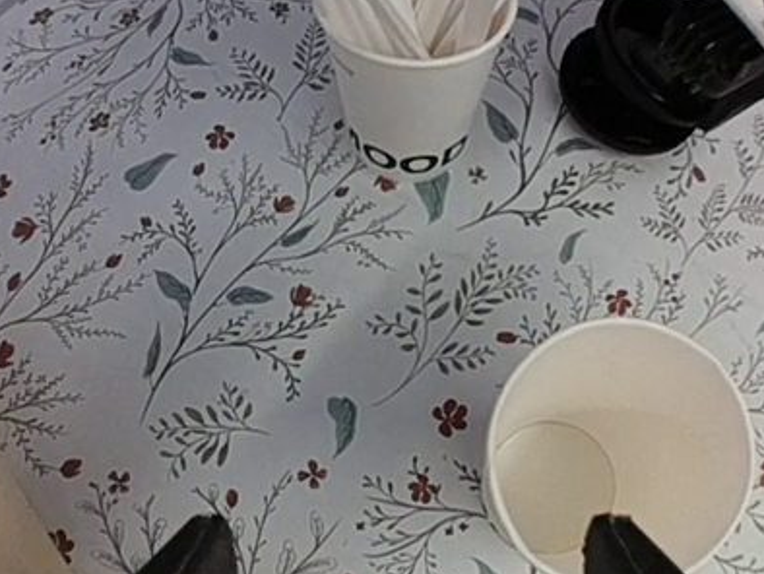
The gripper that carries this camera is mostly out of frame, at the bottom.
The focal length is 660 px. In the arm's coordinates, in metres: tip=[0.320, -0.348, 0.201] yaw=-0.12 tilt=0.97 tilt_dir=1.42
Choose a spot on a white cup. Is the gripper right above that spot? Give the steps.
White cup: at (621, 419)
Where the gripper would land: (391, 557)
Offset right in the picture: about 0.095 m
Offset up in the picture: about 0.054 m
Picture right, in the arm's axes = (cos(yaw), sin(yaw)) = (cos(-0.12), sin(-0.12)) = (0.993, -0.120)
Picture up, in the arm's axes = (-sin(yaw), cos(yaw)) = (0.120, 0.993)
Move = offset right * picture right + offset up * picture up = 0.095 * (0.993, -0.120) + 0.054 * (0.120, 0.993) = (0.101, 0.042) m
New position = tip + move = (0.320, -0.348) + (0.101, 0.042) = (0.421, -0.306) m
Length of the move = sqrt(0.101^2 + 0.042^2) = 0.109 m
Lined up (within 0.02 m)? 0.109 >= 0.02, so no
